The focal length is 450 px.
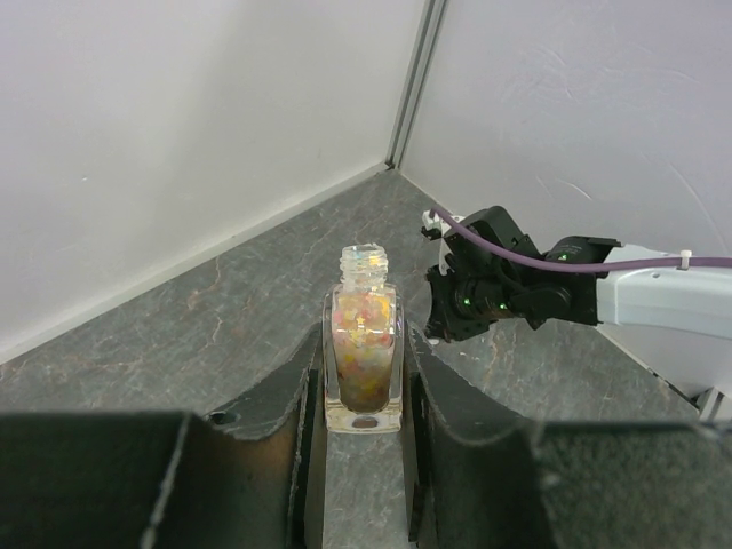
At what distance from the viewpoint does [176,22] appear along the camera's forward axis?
47.8 cm

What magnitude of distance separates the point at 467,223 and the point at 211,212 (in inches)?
16.79

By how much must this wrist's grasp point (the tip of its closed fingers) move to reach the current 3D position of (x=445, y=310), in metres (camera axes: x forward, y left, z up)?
(0.403, -0.092, -0.024)

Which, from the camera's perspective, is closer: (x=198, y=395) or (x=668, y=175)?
(x=198, y=395)

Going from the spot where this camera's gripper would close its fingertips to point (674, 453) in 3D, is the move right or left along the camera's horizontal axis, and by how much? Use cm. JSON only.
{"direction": "right", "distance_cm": 2.5}

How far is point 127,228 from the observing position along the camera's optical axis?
1.981 feet

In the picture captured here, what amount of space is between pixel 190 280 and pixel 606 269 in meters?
0.571

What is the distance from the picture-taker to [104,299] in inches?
25.06

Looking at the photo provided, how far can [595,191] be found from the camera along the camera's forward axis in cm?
72.1

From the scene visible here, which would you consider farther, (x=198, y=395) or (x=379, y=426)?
(x=198, y=395)

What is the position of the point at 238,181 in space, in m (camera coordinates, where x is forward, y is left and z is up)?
(0.698, 0.209, 0.148)

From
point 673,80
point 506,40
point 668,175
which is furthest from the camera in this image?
point 506,40

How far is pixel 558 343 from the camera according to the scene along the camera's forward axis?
2.434 feet

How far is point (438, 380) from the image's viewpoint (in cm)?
10.5

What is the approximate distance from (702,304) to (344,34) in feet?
1.904

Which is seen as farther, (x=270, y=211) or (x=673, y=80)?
(x=270, y=211)

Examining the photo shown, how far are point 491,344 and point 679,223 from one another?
0.331 metres

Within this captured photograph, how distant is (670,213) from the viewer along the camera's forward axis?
2.160ft

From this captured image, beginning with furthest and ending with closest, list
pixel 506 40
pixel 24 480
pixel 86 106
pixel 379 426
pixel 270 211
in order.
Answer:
pixel 270 211 → pixel 506 40 → pixel 86 106 → pixel 379 426 → pixel 24 480

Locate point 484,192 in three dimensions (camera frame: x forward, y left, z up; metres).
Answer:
(0.872, -0.218, 0.162)

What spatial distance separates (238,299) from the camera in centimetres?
68.3

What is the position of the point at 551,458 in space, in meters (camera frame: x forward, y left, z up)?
(0.040, -0.016, -0.017)

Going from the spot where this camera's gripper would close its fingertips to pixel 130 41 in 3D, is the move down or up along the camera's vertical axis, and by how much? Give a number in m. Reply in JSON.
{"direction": "up", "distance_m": 0.261}

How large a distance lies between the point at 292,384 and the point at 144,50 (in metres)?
0.512

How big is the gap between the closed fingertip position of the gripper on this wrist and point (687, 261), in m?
0.336

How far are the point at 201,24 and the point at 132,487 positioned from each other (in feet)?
1.906

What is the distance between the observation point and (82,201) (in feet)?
1.748
